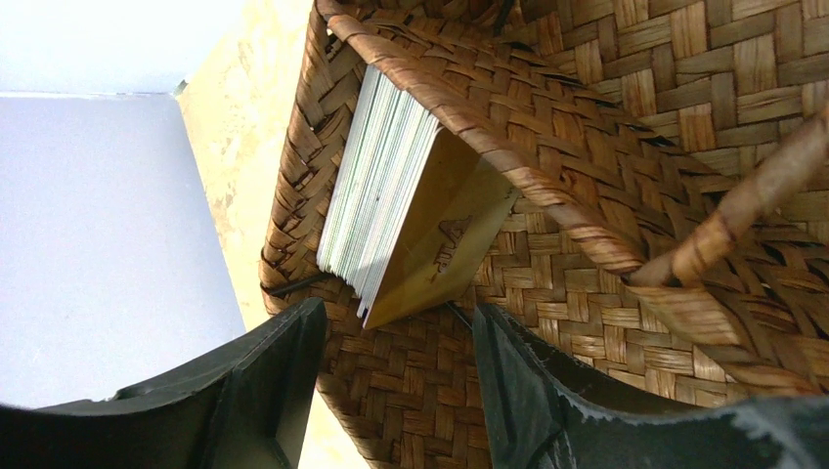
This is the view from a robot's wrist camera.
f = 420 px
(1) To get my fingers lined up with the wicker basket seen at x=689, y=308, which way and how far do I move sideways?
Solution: right by 4.7 cm
